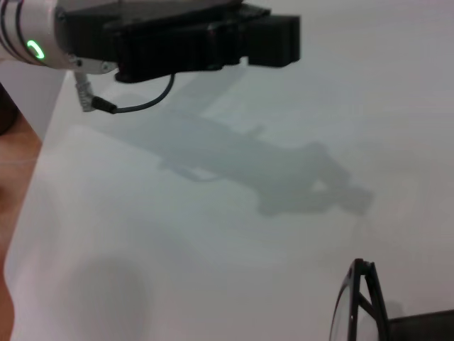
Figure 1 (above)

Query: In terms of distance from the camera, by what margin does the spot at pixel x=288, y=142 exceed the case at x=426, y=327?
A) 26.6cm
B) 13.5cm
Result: B
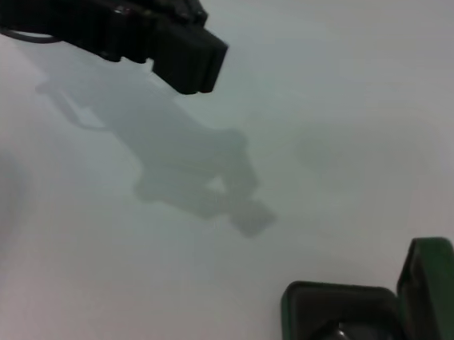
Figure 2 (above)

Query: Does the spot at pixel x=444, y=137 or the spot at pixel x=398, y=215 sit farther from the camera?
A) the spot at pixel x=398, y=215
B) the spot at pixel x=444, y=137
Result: B
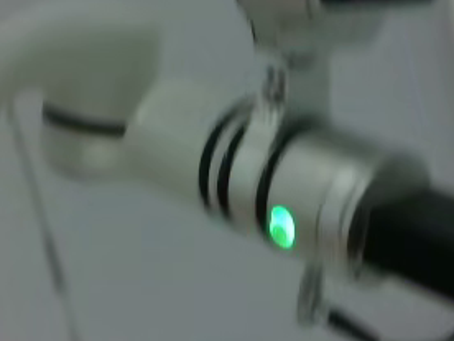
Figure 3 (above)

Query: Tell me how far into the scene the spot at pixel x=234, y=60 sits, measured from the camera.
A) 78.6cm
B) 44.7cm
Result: A
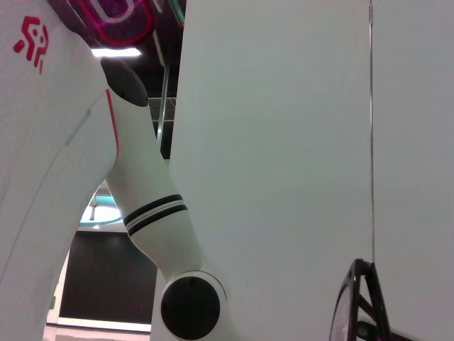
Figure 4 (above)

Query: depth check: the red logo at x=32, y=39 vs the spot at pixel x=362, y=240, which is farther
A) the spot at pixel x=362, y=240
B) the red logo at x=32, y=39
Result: A
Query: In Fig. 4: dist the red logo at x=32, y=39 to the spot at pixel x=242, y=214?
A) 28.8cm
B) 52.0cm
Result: B
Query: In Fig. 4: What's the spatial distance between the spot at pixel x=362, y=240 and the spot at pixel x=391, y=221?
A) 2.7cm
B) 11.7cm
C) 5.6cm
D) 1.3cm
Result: C
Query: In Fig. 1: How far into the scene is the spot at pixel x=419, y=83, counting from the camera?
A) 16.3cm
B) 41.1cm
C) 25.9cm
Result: B
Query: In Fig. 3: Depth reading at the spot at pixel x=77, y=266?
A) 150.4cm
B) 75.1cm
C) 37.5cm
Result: B
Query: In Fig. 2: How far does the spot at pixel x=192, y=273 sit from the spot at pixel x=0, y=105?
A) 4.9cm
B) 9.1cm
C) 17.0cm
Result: C
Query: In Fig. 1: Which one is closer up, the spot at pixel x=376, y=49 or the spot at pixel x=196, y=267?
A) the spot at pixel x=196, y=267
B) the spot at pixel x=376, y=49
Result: A
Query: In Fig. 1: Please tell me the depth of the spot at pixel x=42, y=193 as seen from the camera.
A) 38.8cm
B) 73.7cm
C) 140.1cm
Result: A
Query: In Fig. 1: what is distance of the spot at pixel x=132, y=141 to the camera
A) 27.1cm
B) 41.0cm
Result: B
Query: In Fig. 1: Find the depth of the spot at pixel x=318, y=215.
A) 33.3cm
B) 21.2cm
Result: A
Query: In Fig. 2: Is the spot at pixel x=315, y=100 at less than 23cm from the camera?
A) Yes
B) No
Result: B
